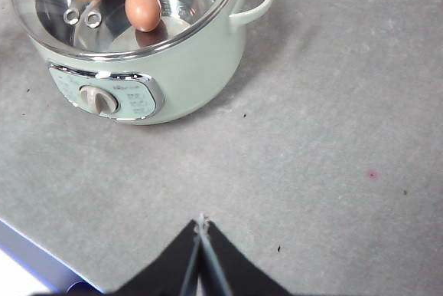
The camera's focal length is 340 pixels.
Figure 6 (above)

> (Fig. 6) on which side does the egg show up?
Left
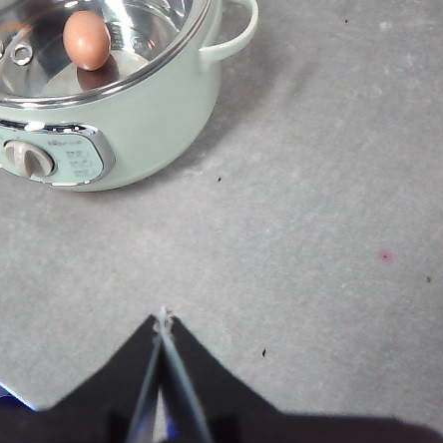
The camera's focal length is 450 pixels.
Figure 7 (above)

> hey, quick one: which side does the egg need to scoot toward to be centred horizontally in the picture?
Right
